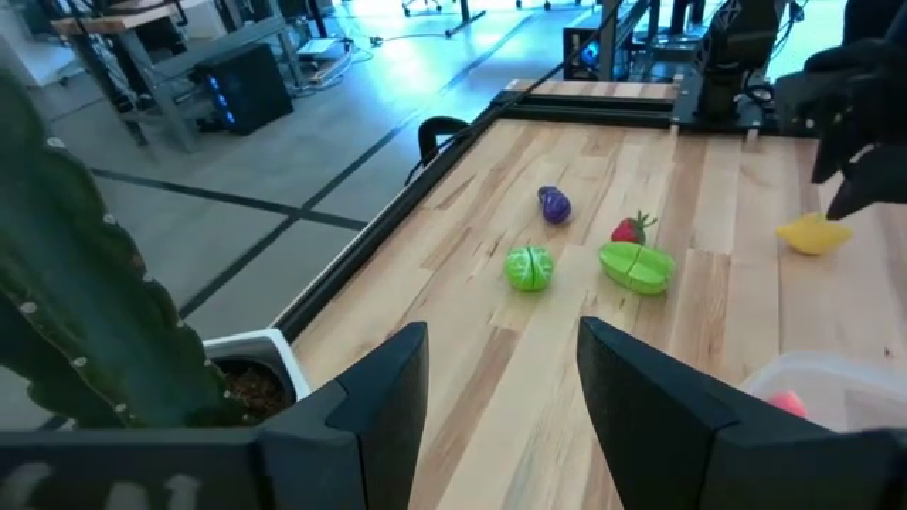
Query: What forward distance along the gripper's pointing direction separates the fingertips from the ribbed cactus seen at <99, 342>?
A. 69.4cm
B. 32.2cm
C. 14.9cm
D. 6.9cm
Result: D.
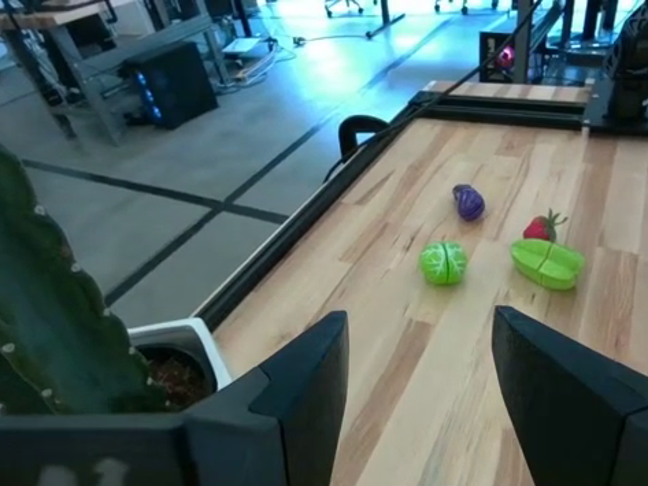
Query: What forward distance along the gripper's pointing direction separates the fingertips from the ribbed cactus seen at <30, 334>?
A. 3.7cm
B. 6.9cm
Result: B.
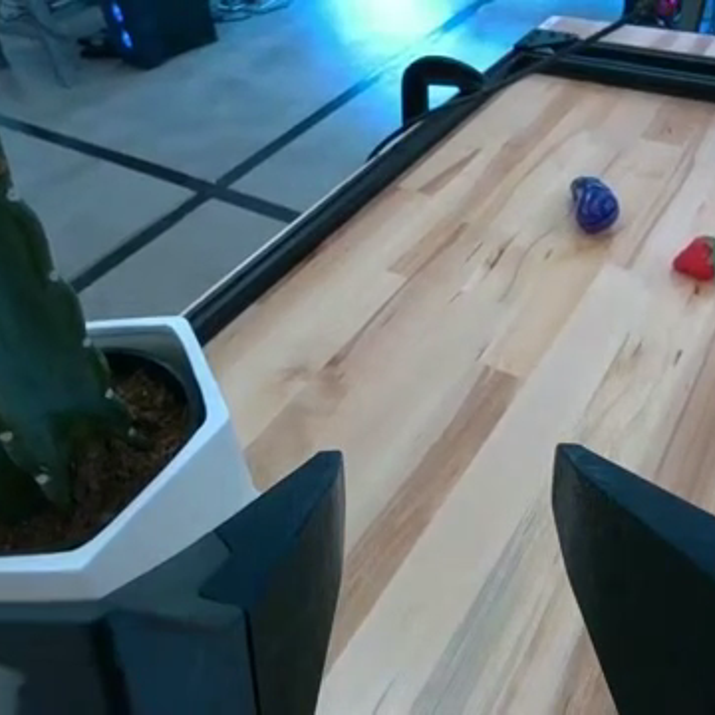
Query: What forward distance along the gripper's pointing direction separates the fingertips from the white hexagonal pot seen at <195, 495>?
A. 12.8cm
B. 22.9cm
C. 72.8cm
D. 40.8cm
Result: A.
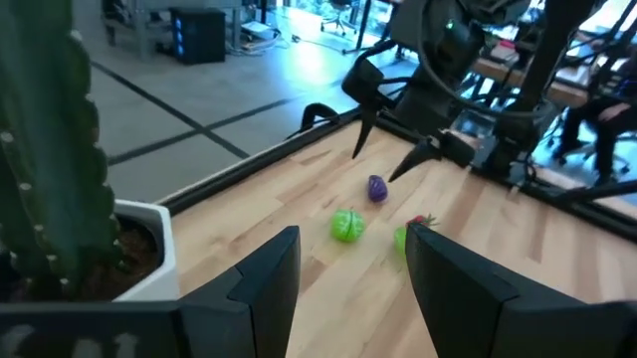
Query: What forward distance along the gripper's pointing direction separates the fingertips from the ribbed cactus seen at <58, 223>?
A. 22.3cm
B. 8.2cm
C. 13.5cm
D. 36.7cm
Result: B.
